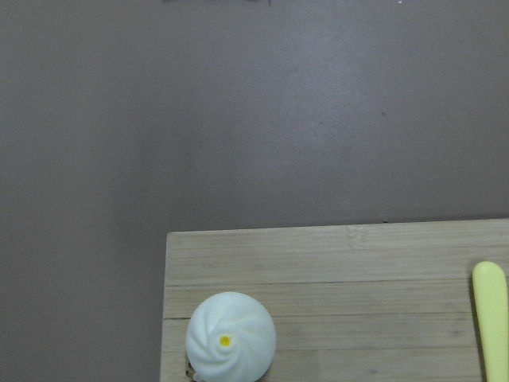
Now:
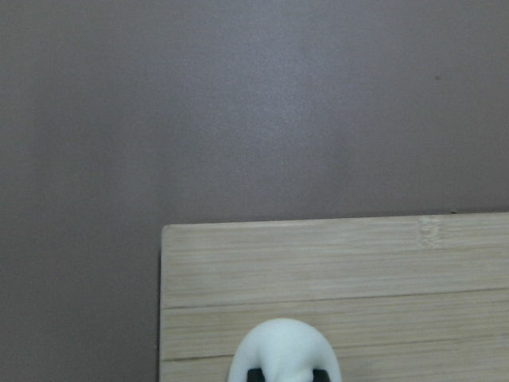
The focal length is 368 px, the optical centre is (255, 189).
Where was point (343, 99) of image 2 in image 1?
[303, 136]
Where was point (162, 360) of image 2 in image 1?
[164, 319]
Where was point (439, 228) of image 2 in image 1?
[362, 234]
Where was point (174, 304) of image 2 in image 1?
[172, 283]
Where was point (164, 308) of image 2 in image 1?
[166, 286]
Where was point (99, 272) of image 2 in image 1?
[129, 262]
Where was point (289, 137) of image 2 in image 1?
[261, 167]
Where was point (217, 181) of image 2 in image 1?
[207, 201]
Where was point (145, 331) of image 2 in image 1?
[157, 301]
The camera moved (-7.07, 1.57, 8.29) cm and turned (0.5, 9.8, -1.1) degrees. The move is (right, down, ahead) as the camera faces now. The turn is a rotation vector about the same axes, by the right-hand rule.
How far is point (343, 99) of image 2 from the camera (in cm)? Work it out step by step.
Same point in image 1: (303, 136)
Lens distortion: small
With the camera's turn undone = (303, 136) rotated by (-0.5, -9.8, 1.1) degrees = (241, 140)
Disparity in x = 241 - 343 = -102 px
Pixels from centre = 241 - 255 = -14 px
Depth = (focal length * move right - pixels from centre * move ahead) / disparity = (368 * (-7.07) - (-14) * 8.29) / (-102) = (-2601.76 - (-116.06)) / (-102) = -2485.7 / (-102) = 24.4 cm
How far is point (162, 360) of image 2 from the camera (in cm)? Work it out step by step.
Same point in image 1: (164, 319)
Lens distortion: small
With the camera's turn undone = (164, 319) rotated by (-0.5, -9.8, 1.1) degrees = (90, 328)
Disparity in x = 90 - 162 = -72 px
Pixels from centre = 90 - 255 = -165 px
Depth = (focal length * move right - pixels from centre * move ahead) / disparity = (368 * (-7.07) - (-165) * 8.29) / (-72) = (-2601.76 - (-1367.85)) / (-72) = -1233.91 / (-72) = 17.1 cm
